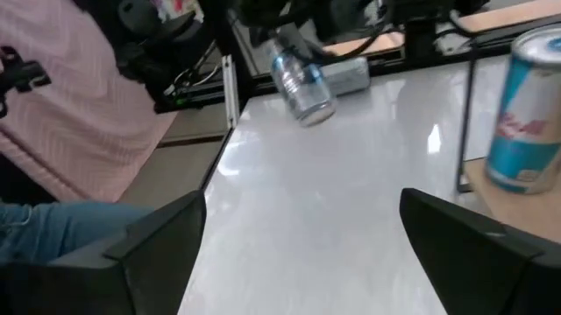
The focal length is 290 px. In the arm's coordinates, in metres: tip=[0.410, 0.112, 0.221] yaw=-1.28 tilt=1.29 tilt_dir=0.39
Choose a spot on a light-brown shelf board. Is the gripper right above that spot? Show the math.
Light-brown shelf board: pixel (527, 211)
Going straight down, the gripper lands: below the image
Offset right in the image ≈ 0.163 m
Offset up in the image ≈ 0.091 m
Image right, in the arm's axes = (cos(yaw), sin(yaw)) = (cos(-1.28), sin(-1.28)) = (0.287, -0.958)
Image up, in the arm's axes = (-sin(yaw), cos(yaw)) = (0.958, 0.287)
Move = offset right × image right + offset up × image up = 0.163 × (0.287, -0.958) + 0.091 × (0.958, 0.287) = (0.134, -0.130) m
New position = tip + move = (0.410, 0.112) + (0.134, -0.130) = (0.544, -0.018) m
Length of the move = √(0.134² + (-0.130)²) = 0.187 m
Lined up (within 0.02 m)? 0.187 ≥ 0.02, so no
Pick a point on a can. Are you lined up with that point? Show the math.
Can: pixel (522, 164)
Going straight down, the gripper lands: below the image
Offset right in the image ≈ 0.164 m
Offset up in the image ≈ 0.109 m
Image right, in the arm's axes = (cos(yaw), sin(yaw)) = (cos(-1.28), sin(-1.28)) = (0.287, -0.958)
Image up, in the arm's axes = (-sin(yaw), cos(yaw)) = (0.958, 0.287)
Move = offset right × image right + offset up × image up = 0.164 × (0.287, -0.958) + 0.109 × (0.958, 0.287) = (0.151, -0.126) m
New position = tip + move = (0.410, 0.112) + (0.151, -0.126) = (0.561, -0.014) m
Length of the move = √(0.151² + (-0.126)²) = 0.197 m
Lined up (within 0.02 m)? 0.197 ≥ 0.02, so no
